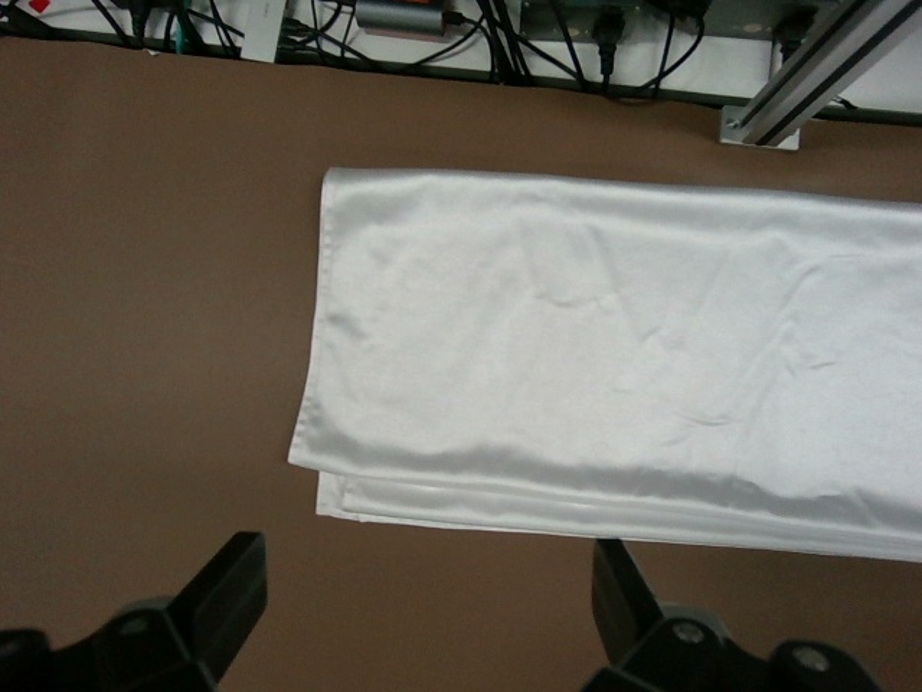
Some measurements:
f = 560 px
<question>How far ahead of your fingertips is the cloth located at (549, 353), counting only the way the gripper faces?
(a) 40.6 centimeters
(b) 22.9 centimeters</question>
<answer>a</answer>
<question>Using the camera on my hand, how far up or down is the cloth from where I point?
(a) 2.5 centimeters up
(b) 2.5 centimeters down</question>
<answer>a</answer>
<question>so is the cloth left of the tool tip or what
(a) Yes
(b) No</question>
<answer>b</answer>
